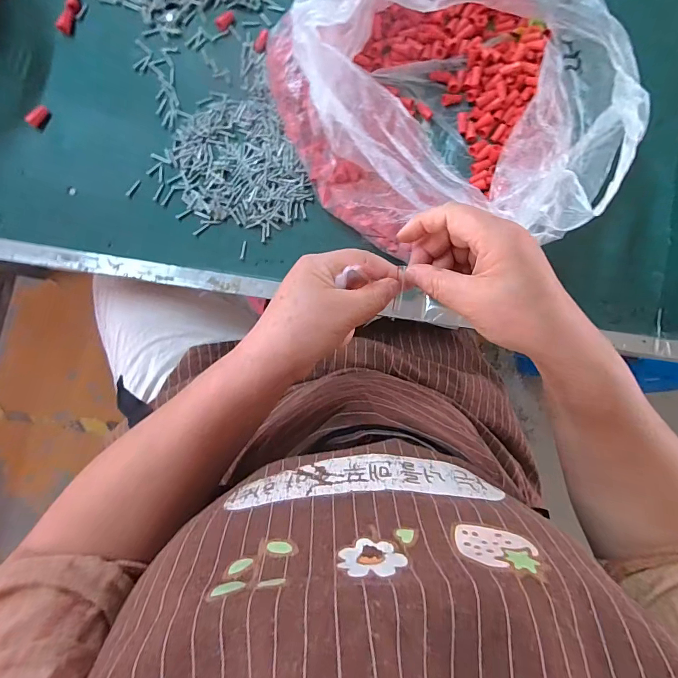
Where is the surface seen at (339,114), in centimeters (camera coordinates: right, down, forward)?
(0.1, -20.5, 34.0)

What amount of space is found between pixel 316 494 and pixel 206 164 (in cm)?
36.2

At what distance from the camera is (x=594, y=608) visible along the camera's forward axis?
0.18 meters

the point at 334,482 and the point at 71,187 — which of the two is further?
the point at 71,187

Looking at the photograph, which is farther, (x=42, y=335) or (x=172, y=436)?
(x=42, y=335)

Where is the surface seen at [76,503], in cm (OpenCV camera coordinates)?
(-16.9, 10.4, 28.0)

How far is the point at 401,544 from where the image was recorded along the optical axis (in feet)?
0.69

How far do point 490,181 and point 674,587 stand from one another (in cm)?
37.4

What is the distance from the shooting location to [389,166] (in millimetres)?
341

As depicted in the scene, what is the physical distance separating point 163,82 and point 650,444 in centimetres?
55.2

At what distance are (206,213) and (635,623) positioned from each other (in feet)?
1.48

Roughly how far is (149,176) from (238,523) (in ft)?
1.22

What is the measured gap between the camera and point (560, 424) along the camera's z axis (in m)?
0.29

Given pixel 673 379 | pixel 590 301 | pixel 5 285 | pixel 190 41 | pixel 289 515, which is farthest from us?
pixel 5 285

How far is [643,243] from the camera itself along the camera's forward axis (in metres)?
0.46

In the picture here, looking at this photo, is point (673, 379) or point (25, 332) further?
point (25, 332)

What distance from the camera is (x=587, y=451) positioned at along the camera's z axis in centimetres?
28.1

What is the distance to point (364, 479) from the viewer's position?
0.25 metres

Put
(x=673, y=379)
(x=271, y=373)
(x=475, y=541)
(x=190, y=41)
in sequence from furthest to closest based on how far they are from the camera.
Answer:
(x=673, y=379), (x=190, y=41), (x=271, y=373), (x=475, y=541)

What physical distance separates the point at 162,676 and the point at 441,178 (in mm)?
339

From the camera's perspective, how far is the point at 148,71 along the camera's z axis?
0.42 meters

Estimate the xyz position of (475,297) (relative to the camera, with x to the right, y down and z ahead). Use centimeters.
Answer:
(9.0, -2.8, 25.3)

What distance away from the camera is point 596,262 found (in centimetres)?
46.2
